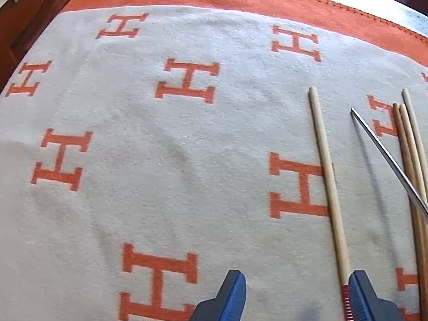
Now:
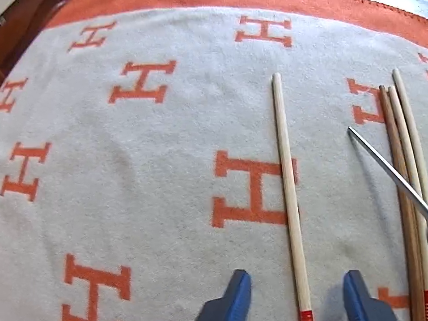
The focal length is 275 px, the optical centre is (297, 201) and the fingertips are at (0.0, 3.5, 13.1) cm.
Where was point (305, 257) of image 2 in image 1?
[346, 242]
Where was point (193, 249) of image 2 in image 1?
[256, 236]
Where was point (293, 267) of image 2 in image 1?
[336, 250]
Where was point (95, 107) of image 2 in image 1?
[142, 100]
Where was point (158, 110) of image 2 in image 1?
[210, 110]
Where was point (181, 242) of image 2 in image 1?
[245, 231]
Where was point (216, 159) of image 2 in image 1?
[270, 160]
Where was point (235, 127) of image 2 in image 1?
[283, 132]
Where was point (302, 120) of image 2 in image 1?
[335, 130]
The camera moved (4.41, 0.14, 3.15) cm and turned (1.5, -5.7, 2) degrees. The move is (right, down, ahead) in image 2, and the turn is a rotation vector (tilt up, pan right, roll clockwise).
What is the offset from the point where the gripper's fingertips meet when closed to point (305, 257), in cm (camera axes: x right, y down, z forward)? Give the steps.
Same point in image 1: (346, 242)
Lens distortion: small
Without the rotation = (346, 242) rotated by (-1.5, 5.7, -2) degrees = (377, 248)
Disparity in x = 377 − 305 = 72 px
Pixels from centre = 377 − 297 = 80 px
Depth = (focal length × move right − pixels from centre × move ahead) / disparity = (275 × 4.41 − 80 × 3.15) / 72 = (1212.75 − 252) / 72 = 960.75 / 72 = 13.3 cm
Right of the camera = (x − centre x) × depth / focal length = (305 − 297) × 13.3 / 275 = 0.4 cm
Down from the camera = (y − centre y) × depth / focal length = (257 − 201) × 13.3 / 275 = 2.7 cm
Offset = (right, down, depth) − fingertips = (0.4, 2.7, 13.3) − (0.0, 3.5, 13.1) = (0.4, -0.8, 0.2) cm
Would closing now pinch that exact spot? yes
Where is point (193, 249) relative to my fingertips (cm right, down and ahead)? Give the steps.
Same point in image 1: (256, 236)
Lens distortion: small
Without the rotation = (256, 236) rotated by (-1.5, 5.7, -2) degrees = (285, 244)
Disparity in x = 285 − 193 = 92 px
Pixels from centre = 285 − 297 = -12 px
Depth = (focal length × move right − pixels from centre × move ahead) / disparity = (275 × 4.41 − (-12) × 3.15) / 92 = (1212.75 − (-37.8)) / 92 = 1250.55 / 92 = 13.6 cm
Right of the camera ≈ -5.5 cm
Down from the camera ≈ 2.5 cm
Offset = (right, down, depth) − fingertips = (-5.5, 2.5, 13.6) − (0.0, 3.5, 13.1) = (-5.5, -1.0, 0.5) cm
Would closing now pinch that exact spot? no
